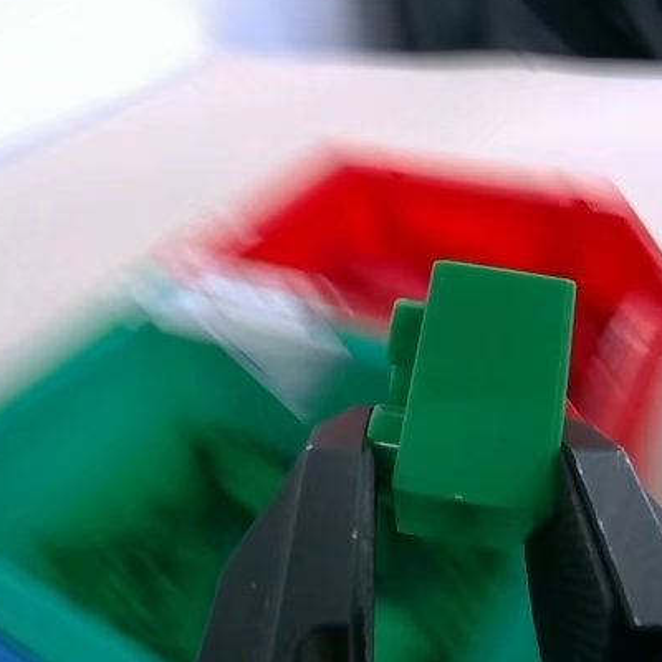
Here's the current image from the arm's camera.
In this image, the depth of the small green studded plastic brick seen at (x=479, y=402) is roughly 8.2 centimetres.
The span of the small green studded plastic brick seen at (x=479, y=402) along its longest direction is 3.8 centimetres.
